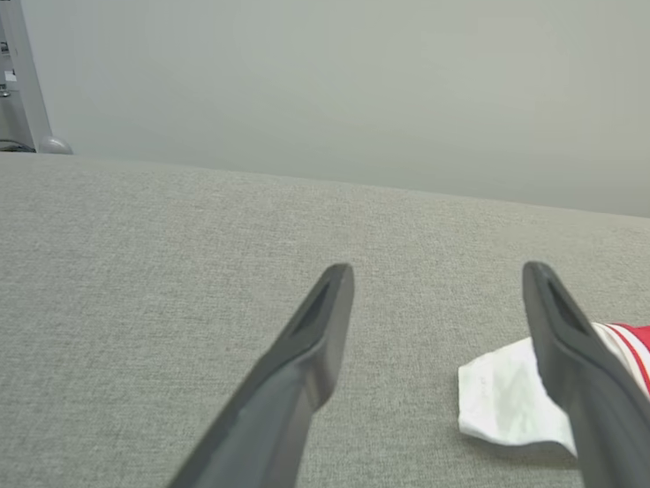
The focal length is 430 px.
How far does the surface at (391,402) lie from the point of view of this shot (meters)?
approximately 0.215m
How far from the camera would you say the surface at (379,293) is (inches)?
approximately 11.0in
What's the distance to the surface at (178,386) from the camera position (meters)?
approximately 0.221m
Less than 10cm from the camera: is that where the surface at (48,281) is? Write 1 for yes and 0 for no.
0
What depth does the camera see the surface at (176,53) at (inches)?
approximately 23.9in
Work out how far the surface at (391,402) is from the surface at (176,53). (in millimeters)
approximately 556mm
